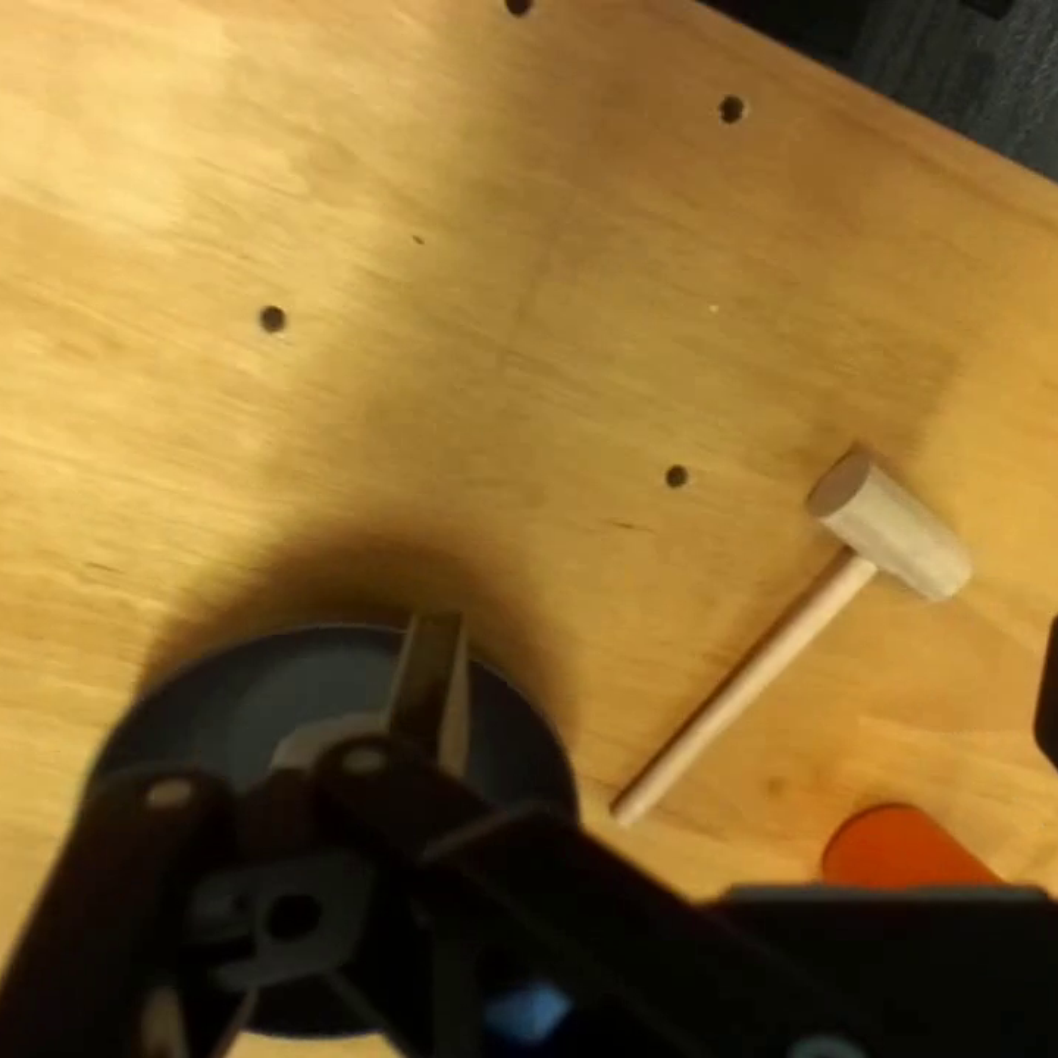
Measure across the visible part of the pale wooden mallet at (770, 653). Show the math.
Physical size ≈ 17.8 cm
Edge pixels: (612, 812), (919, 504)
Apparent size = √((919 − 612)² + (812 − 504)²) = 435 px
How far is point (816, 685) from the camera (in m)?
0.451
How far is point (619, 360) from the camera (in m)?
0.395
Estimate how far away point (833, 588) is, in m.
0.426
